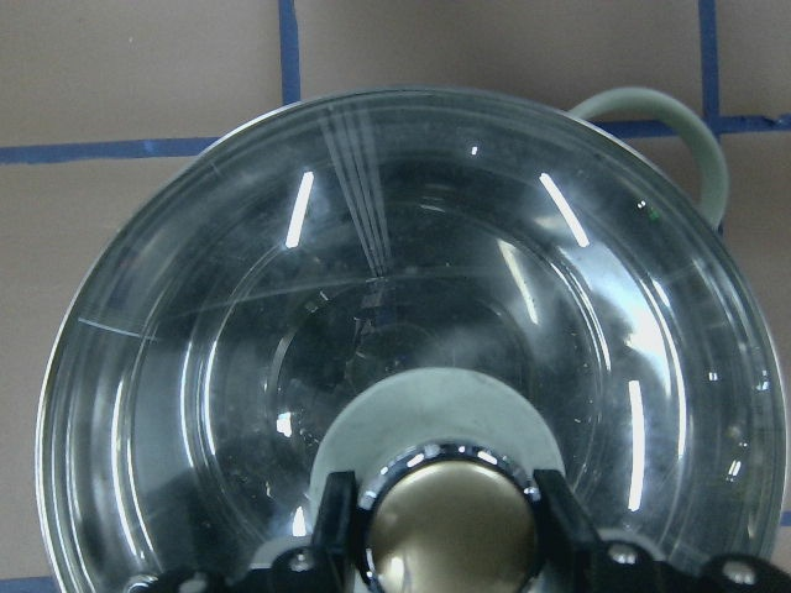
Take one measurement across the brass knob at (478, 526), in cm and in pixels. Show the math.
True size ≈ 3.8 cm
Edge pixels: (370, 526), (537, 526)
Size in the image = 537 - 370 = 167 px
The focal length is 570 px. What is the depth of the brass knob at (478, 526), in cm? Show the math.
Distance from the camera = focal length · true size / size in the image = 570 · 3.8 / 167 = 13.0 cm
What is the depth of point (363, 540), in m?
0.129
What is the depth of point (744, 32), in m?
0.324
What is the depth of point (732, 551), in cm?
18.6
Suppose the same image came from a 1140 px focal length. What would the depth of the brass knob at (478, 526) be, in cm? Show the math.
Distance from the camera = focal length · true size / size in the image = 1140 · 3.8 / 167 = 25.9 cm
